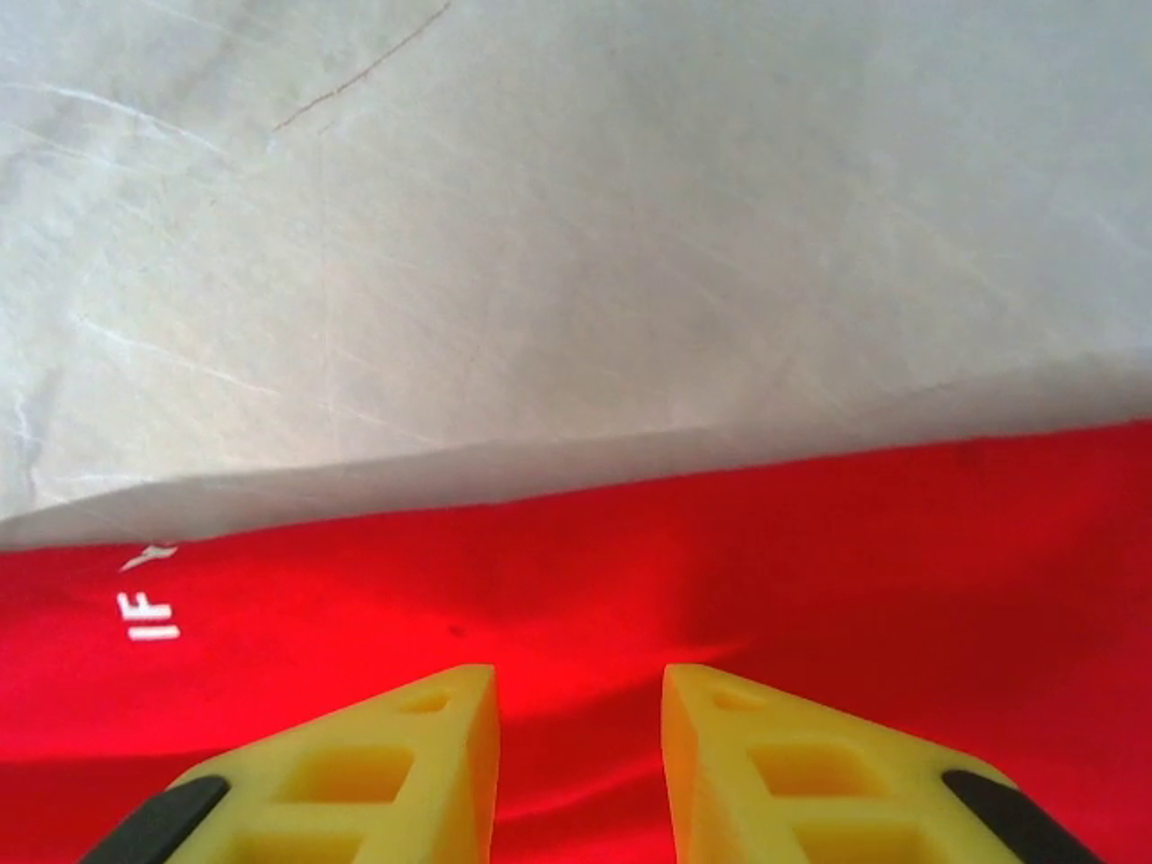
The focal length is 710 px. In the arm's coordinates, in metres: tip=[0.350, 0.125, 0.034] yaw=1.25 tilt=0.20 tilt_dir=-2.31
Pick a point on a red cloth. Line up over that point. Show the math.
Red cloth: at (756, 540)
Where the gripper would land: (594, 638)
Error right in the image ≈ 0.022 m
Error up in the image ≈ 0.018 m
Image right, in the arm's axes = (cos(yaw), sin(yaw)) = (cos(1.25), sin(1.25)) = (0.315, 0.949)
Image up, in the arm's axes = (-sin(yaw), cos(yaw)) = (-0.949, 0.315)
Move = error right × image right + error up × image up = 0.022 × (0.315, 0.949) + 0.018 × (-0.949, 0.315) = (-0.010, 0.027) m
Goal = tip + move = (0.350, 0.125) + (-0.010, 0.027) = (0.340, 0.152) m
Distance to move = √((-0.010)² + 0.027²) = 0.029 m
Lined up to begin with (within 0.02 m)? 0.029 ≥ 0.02, so no
